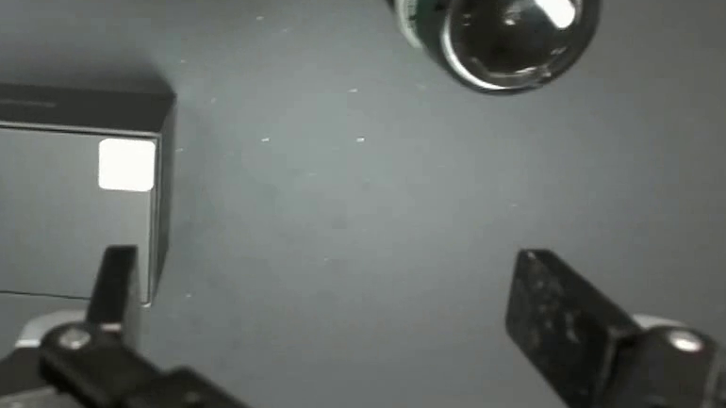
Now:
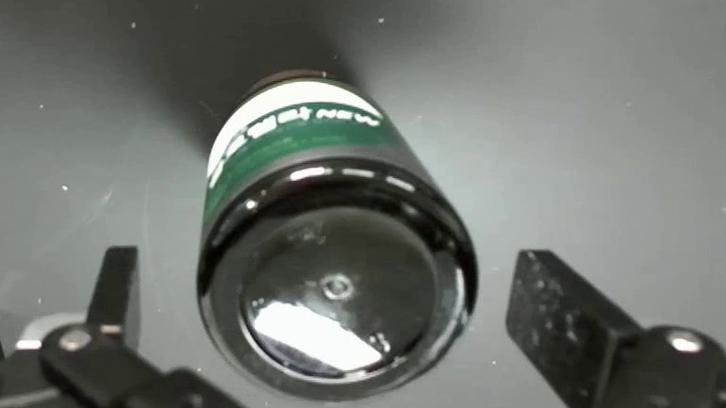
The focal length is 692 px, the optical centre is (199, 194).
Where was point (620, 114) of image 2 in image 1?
[646, 39]
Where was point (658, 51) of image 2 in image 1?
[680, 0]
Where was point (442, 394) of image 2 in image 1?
[476, 225]
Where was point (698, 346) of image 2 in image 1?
on the gripper
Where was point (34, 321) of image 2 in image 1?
[206, 114]
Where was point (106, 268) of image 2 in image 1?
on the gripper
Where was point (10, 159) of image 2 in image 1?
out of view
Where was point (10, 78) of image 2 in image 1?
out of view
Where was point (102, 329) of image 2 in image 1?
on the gripper
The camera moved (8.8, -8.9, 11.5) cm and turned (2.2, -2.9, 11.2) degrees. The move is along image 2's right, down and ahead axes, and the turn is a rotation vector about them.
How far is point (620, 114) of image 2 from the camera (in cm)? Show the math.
Match in image 1: (646, 39)
Lens distortion: small
Corrected for the turn = (646, 39) rotated by (-2.2, 2.9, -11.2) degrees = (655, -27)
Shift in y = -27 − 114 = -141 px
Pixels from centre = -27 − 194 = -221 px
Depth = (focal length × move down − pixels from centre × move ahead) / shift = (692 × (-8.9) − (-221) × 11.5) / (-141) = (-6158.8 − (-2541.5)) / (-141) = -3617.3 / (-141) = 25.7 cm
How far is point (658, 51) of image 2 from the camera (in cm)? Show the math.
Match in image 1: (680, 0)
Lens distortion: small
Corrected for the turn = (680, 0) rotated by (-2.2, 2.9, -11.2) degrees = (681, -73)
Shift in y = -73 − 51 = -124 px
Pixels from centre = -73 − 194 = -267 px
Depth = (focal length × move down − pixels from centre × move ahead) / shift = (692 × (-8.9) − (-267) × 11.5) / (-124) = (-6158.8 − (-3070.5)) / (-124) = -3088.3 / (-124) = 24.9 cm
